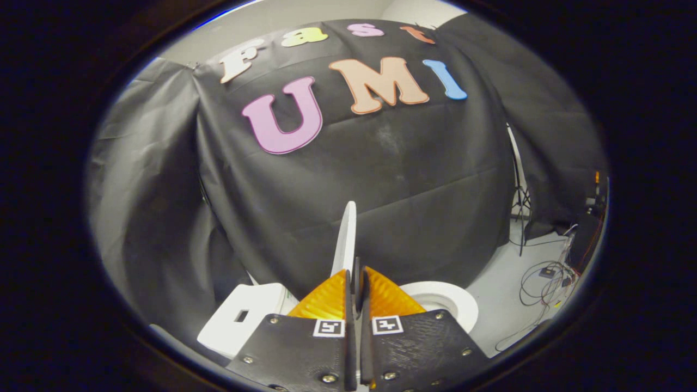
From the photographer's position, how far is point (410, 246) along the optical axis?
681 mm

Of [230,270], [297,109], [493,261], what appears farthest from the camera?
[493,261]

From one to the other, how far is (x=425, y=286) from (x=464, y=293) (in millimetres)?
124

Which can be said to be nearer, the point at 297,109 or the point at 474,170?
the point at 297,109

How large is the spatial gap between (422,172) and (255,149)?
0.665 metres

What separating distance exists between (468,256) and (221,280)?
1.025m

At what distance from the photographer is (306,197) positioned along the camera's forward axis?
64.2cm

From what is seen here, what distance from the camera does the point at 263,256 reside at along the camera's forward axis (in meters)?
0.592

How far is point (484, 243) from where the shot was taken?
27.84 inches

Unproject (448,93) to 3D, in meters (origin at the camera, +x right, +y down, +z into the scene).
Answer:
(0.442, -0.585, 0.587)

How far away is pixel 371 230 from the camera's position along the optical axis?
0.666 metres

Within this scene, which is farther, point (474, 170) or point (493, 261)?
point (493, 261)

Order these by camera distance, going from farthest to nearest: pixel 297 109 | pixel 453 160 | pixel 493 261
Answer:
pixel 493 261 → pixel 453 160 → pixel 297 109

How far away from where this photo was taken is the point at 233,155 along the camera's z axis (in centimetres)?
59.5

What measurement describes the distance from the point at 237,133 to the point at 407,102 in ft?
2.329

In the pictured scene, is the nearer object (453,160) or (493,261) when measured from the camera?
(453,160)

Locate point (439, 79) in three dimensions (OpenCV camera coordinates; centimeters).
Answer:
(41.2, -67.5, 57.2)

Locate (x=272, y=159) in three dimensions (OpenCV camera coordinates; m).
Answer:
(-0.309, -0.190, 0.616)

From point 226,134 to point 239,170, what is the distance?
0.215m

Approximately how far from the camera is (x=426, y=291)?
1.368 feet

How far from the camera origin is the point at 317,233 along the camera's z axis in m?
0.661

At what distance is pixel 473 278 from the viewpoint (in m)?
0.750

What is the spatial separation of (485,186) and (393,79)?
67.1 cm
